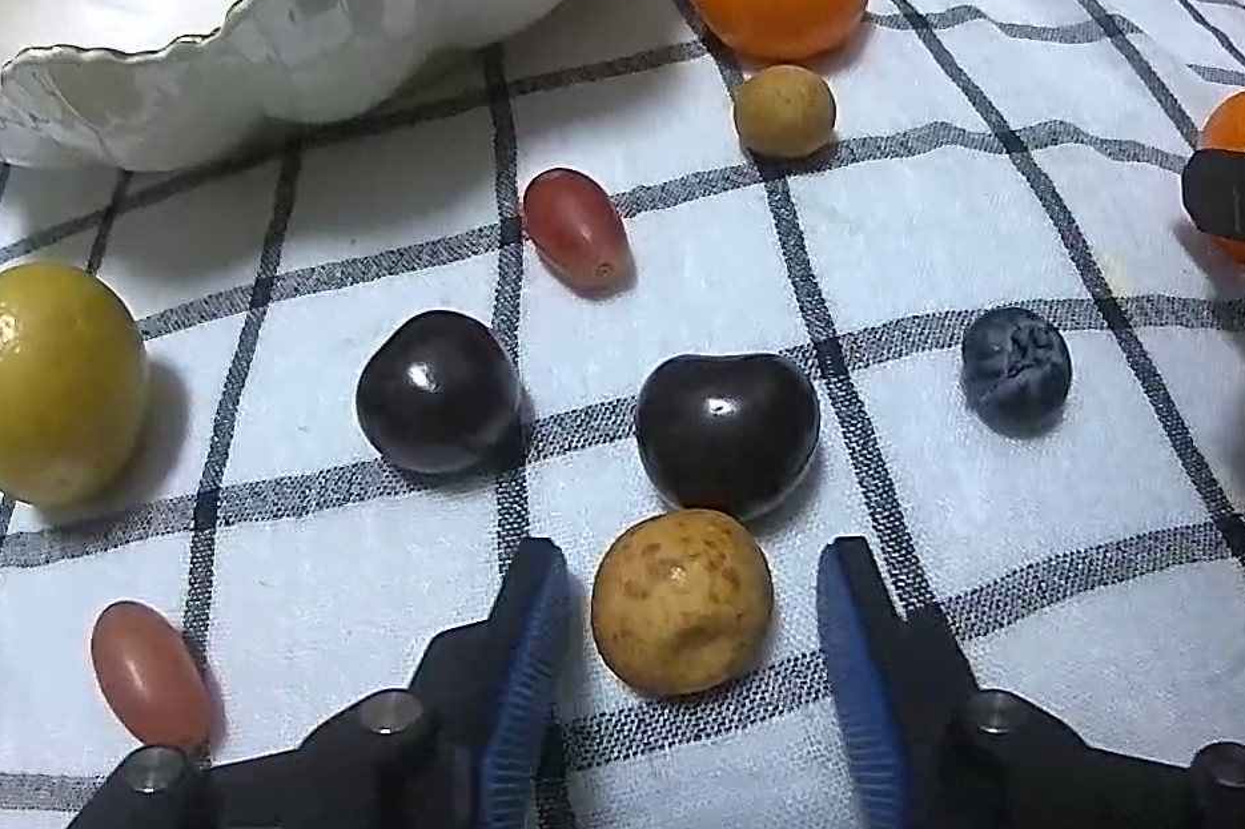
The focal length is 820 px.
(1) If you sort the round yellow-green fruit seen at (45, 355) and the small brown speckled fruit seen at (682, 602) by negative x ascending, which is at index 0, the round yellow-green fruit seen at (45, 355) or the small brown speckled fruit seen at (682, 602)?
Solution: The small brown speckled fruit
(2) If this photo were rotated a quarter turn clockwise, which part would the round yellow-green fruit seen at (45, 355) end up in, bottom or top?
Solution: Top
